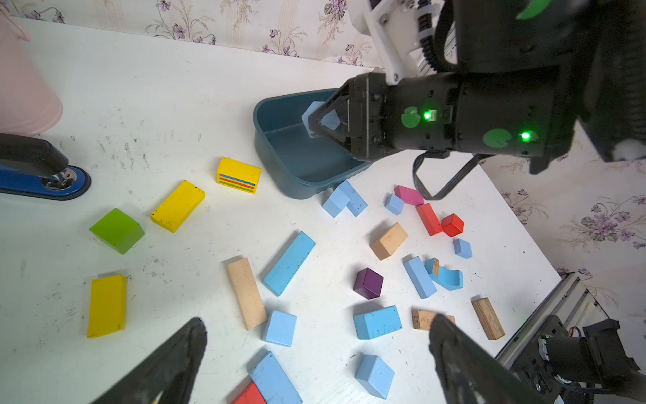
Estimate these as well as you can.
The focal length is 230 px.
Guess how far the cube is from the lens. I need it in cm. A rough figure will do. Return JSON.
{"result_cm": 26}
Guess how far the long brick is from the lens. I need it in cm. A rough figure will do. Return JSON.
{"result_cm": 31}
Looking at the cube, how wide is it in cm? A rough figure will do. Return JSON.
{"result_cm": 3}
